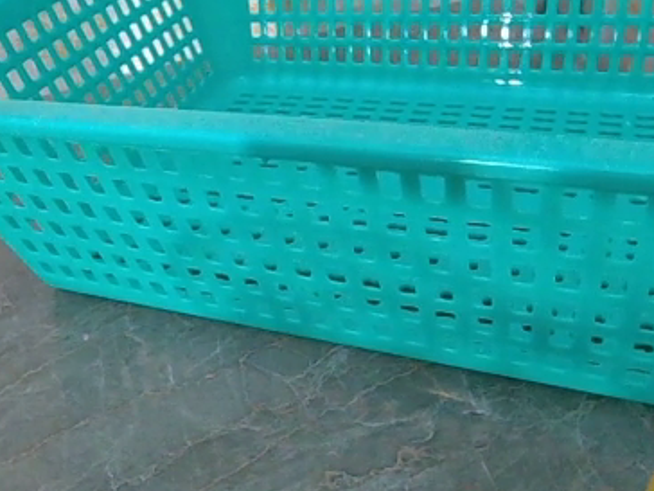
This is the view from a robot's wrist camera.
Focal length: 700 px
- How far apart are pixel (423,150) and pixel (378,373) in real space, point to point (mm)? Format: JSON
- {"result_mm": 113}
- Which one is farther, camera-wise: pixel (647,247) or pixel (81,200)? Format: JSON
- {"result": "pixel (81,200)"}
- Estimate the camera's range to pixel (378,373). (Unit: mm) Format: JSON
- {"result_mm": 239}
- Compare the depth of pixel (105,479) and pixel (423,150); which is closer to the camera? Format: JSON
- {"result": "pixel (423,150)"}
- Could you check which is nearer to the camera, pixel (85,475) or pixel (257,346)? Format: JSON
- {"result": "pixel (85,475)"}
